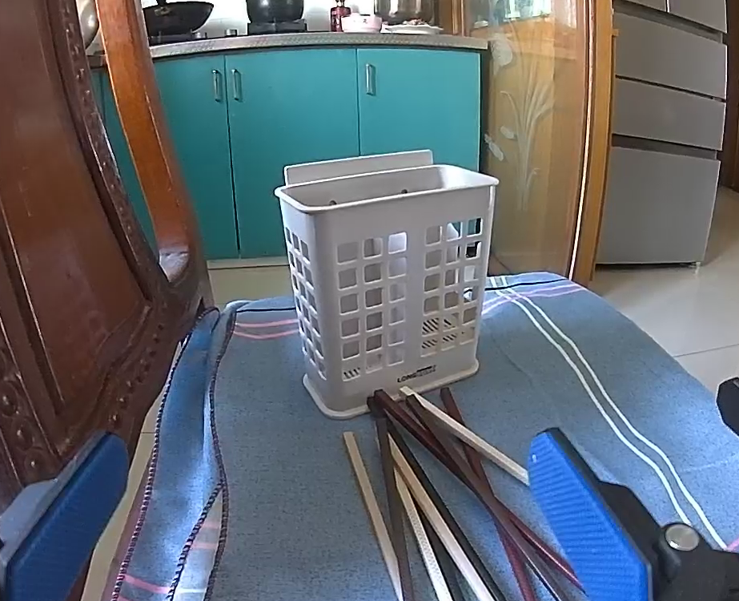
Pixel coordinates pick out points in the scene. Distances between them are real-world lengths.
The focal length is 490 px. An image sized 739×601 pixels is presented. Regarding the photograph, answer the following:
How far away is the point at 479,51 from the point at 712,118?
37.29 inches

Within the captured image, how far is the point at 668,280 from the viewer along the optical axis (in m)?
1.59

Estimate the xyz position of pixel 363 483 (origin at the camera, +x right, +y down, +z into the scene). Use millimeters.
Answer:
(-2, 105, 268)

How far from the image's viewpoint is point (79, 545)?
7.6 centimetres

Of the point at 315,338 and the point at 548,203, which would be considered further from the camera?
the point at 548,203

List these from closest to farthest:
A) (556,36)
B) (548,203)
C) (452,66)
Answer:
(556,36)
(548,203)
(452,66)

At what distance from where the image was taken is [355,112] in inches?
55.46

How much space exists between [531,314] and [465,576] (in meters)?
0.27

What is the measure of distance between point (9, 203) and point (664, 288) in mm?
1826

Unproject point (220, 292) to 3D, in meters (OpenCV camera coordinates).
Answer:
(-0.440, -0.025, 1.406)

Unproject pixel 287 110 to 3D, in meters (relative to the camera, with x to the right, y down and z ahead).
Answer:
(-0.236, -0.563, 1.367)

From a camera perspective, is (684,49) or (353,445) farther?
(684,49)

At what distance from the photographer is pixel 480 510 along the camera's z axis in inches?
9.74

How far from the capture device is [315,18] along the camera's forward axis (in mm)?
1611

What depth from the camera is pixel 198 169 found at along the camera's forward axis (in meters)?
1.39

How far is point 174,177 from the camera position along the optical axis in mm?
344

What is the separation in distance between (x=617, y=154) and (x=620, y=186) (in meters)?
0.11

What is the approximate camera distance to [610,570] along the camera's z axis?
0.07 metres

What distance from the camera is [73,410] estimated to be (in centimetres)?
17.6

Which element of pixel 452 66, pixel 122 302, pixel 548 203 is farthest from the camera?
pixel 452 66

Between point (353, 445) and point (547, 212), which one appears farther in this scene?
point (547, 212)

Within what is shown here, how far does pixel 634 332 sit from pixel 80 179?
43.2 cm

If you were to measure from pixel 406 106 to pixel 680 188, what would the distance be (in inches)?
40.99
